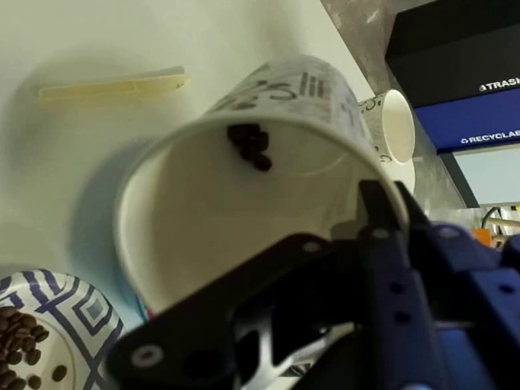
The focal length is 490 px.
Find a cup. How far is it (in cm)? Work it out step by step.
Position in the image: (387, 114)
Opposite edges: (380, 94), (404, 163)
Apparent size = sqrt((404 - 380)^2 + (163 - 94)^2) = 73 px
Real size ≈ 8.6 cm
Distance = focal length * real size / apparent size = 490 * 8.6 / 73 = 57.7 cm
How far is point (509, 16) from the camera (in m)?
2.247
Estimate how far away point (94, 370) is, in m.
0.079
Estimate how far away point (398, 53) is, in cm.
254.2
